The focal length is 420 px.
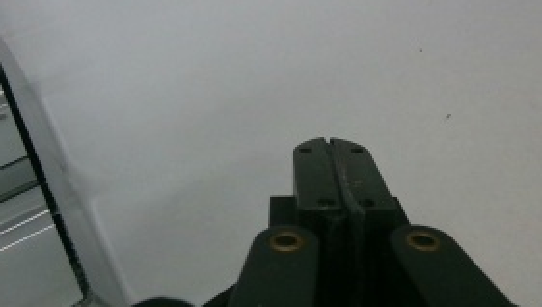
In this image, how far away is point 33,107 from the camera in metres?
0.180

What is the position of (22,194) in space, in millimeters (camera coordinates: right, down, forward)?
(-92, 15, 158)

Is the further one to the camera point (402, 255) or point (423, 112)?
point (423, 112)

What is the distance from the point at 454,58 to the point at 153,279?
0.566 feet

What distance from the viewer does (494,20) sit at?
0.738 feet

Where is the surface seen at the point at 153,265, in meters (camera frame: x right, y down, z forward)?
(-0.041, 0.039, 0.148)

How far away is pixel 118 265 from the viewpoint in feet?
0.485

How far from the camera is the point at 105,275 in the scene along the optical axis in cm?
14.6

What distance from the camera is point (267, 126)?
0.179 meters

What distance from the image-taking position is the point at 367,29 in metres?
0.214

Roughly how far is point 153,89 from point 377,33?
4.54 inches

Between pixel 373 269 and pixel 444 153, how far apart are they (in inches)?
4.54

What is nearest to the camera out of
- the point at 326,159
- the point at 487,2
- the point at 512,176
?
the point at 326,159

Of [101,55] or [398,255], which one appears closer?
[398,255]

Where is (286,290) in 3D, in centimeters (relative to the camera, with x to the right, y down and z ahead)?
(0.2, 2.0, 6.1)

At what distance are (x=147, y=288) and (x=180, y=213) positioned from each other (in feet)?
0.093

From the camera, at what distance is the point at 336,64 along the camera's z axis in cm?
20.0

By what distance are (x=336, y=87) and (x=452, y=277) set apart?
0.140 metres

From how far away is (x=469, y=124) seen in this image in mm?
185

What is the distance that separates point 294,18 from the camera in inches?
8.51

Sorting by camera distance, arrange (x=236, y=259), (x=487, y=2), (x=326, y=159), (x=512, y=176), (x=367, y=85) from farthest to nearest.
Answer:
(x=487, y=2)
(x=367, y=85)
(x=512, y=176)
(x=236, y=259)
(x=326, y=159)

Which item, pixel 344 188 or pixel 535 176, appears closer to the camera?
pixel 344 188
